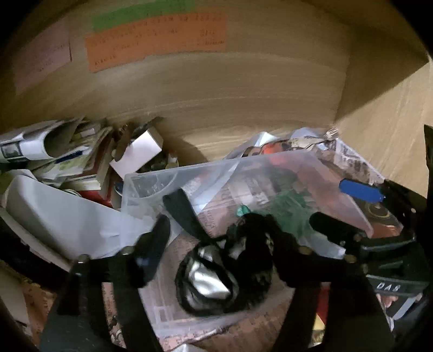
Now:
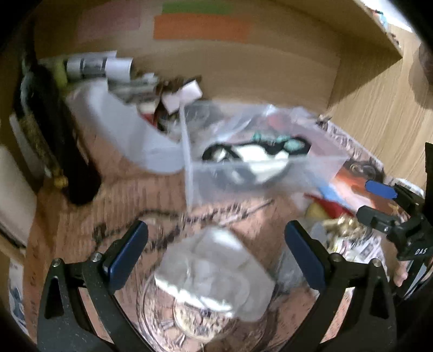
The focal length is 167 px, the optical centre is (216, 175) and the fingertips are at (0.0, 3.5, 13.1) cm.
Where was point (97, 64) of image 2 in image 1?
[14, 149]
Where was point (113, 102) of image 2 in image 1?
[47, 192]
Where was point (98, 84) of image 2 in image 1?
[25, 173]
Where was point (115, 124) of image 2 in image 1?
[58, 219]
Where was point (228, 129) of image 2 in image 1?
[207, 187]
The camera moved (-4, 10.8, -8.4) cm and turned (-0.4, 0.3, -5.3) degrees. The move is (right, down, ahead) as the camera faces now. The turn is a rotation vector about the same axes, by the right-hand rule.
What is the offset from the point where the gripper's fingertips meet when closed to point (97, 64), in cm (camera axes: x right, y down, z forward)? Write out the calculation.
Match in image 1: (14, 149)
Lens distortion: too large to triangulate
Estimated depth ≈ 14.9 cm
Right of the camera ≈ -16.8 cm
Down from the camera ≈ -15.7 cm
From the fingertips = (right, down, depth) - fingertips = (-16.8, -15.7, 14.9) - (0.0, 3.5, 13.1) = (-16.8, -19.2, 1.8) cm
Between the fingers? no
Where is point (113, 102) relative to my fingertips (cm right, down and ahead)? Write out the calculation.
Match in image 1: (47, 192)
Lens distortion: too large to triangulate
Estimated depth ≈ 19.5 cm
Right of the camera ≈ -15.3 cm
Down from the camera ≈ -10.8 cm
From the fingertips = (right, down, depth) - fingertips = (-15.3, -10.8, 19.5) - (0.0, 3.5, 13.1) = (-15.3, -14.3, 6.4) cm
Between the fingers? no
